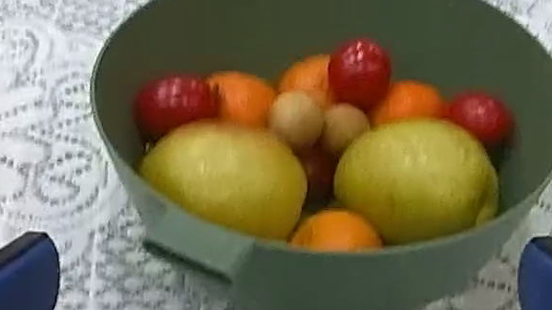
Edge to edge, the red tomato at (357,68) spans 2.9 cm.
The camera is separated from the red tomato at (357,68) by 33.2 cm.
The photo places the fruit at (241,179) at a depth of 27.4 cm.
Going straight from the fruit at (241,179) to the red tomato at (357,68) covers 8.8 cm.
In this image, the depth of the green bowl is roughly 36.4 cm.
